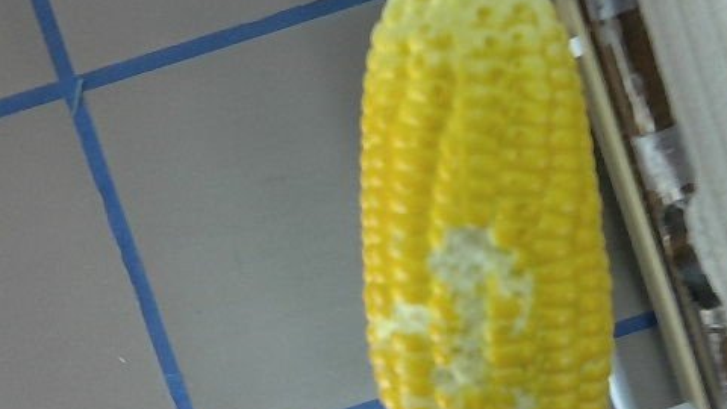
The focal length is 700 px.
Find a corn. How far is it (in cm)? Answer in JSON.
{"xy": [480, 199], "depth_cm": 11.5}
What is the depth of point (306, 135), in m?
0.421
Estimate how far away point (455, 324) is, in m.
0.118
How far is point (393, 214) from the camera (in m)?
0.121
